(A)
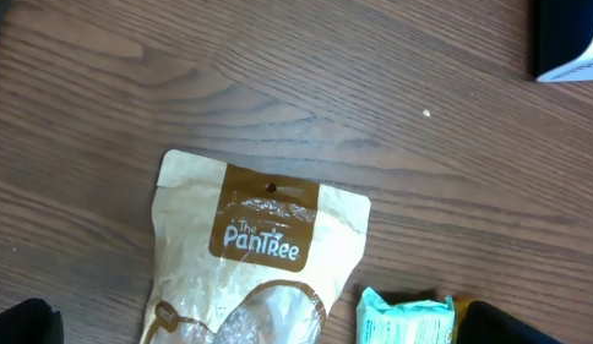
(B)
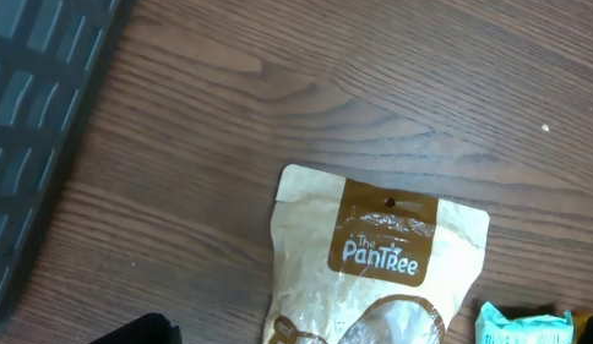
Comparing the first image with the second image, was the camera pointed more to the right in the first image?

Yes.

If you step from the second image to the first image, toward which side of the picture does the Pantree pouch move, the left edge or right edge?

Left edge.

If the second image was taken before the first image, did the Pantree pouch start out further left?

No.

